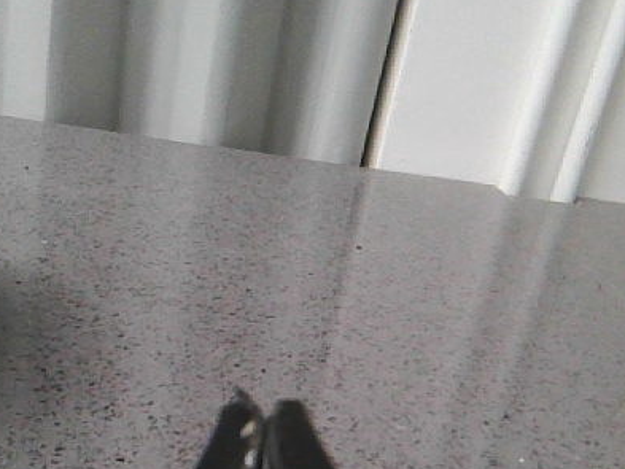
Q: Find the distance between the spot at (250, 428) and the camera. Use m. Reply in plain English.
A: Looking through the camera, the spot at (250, 428) is about 0.102 m away.
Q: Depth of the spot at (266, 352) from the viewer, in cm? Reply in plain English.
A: Along the camera's viewing axis, the spot at (266, 352) is 34.4 cm out.
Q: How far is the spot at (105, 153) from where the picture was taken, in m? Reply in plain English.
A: From the viewpoint of this photo, the spot at (105, 153) is 0.581 m away.
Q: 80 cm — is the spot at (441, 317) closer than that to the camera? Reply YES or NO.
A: YES
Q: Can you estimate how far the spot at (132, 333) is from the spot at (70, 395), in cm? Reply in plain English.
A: The estimated distance from the spot at (132, 333) to the spot at (70, 395) is 5.6 cm.
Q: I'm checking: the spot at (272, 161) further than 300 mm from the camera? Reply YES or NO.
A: YES
